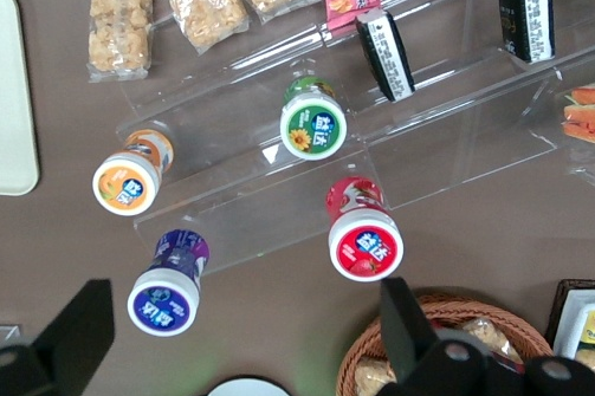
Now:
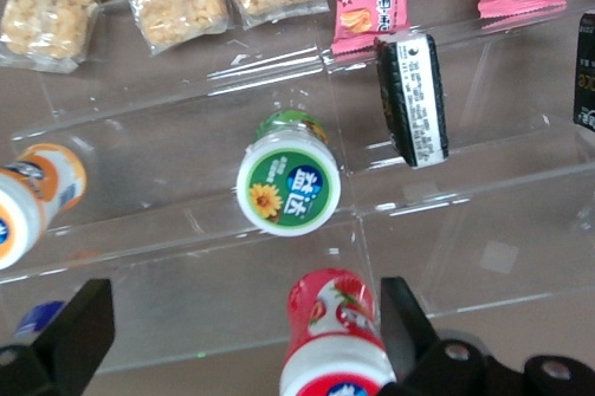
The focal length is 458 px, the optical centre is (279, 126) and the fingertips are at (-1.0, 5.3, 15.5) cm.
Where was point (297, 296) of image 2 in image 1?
[331, 197]
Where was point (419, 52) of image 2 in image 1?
[383, 26]
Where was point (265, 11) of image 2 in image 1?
[274, 8]
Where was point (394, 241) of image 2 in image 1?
[389, 152]
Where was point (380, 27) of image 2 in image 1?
[358, 6]
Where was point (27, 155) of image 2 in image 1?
[133, 140]
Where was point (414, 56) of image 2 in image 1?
[380, 29]
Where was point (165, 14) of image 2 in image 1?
[203, 24]
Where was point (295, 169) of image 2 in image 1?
[315, 116]
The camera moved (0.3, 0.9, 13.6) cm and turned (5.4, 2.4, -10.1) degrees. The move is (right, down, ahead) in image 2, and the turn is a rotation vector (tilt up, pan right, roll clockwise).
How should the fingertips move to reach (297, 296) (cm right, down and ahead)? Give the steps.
In image 1: (331, 197)
Lens distortion: small
Without the rotation = (331, 197) rotated by (-5.4, -2.4, 10.1) degrees = (295, 248)
Disparity in y = 248 - 296 = -48 px
Pixels from centre = 248 - 126 = 122 px
Depth = (focal length · move down - pixels from centre · move ahead) / disparity = (458 · 0.9 - 122 · 13.6) / (-48) = (412.2 - 1659.2) / (-48) = -1247 / (-48) = 26.0 cm
Right of the camera = (x - centre x) · depth / focal length = (297 - 279) · 26.0 / 458 = 1.0 cm
Down from the camera = (y - centre y) · depth / focal length = (296 - 126) · 26.0 / 458 = 9.7 cm
From the fingertips = (right, down, depth) - fingertips = (1.0, 9.7, 26.0) - (-1.0, 5.3, 15.5) = (2.0, 4.4, 10.5) cm
Between the fingers? no
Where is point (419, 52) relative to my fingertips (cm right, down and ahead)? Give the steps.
In image 1: (383, 26)
Lens distortion: small
Without the rotation = (383, 26) rotated by (-5.4, -2.4, 10.1) degrees = (374, 88)
Disparity in x = 374 - 419 = -45 px
Pixels from centre = 374 - 279 = 95 px
Depth = (focal length · move right - pixels from centre · move ahead) / disparity = (458 · 0.3 - 95 · 13.6) / (-45) = (137.4 - 1292) / (-45) = -1154.6 / (-45) = 25.7 cm
Right of the camera = (x - centre x) · depth / focal length = (419 - 279) · 25.7 / 458 = 7.9 cm
Down from the camera = (y - centre y) · depth / focal length = (52 - 126) · 25.7 / 458 = -4.2 cm
From the fingertips = (right, down, depth) - fingertips = (7.9, -4.2, 25.7) - (-1.0, 5.3, 15.5) = (8.9, -9.5, 10.2) cm
Between the fingers? no
